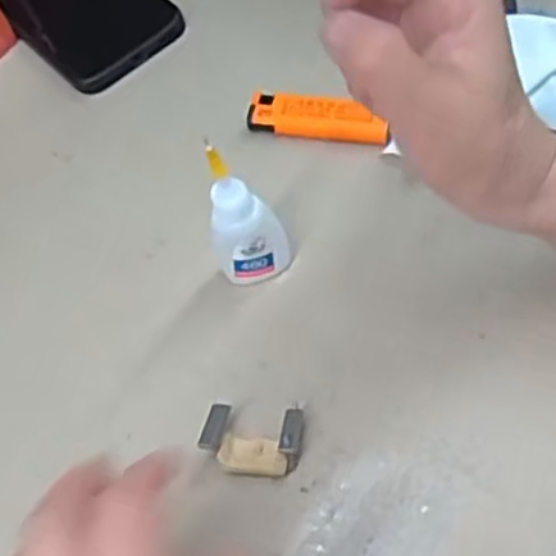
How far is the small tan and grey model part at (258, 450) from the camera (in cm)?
37.0
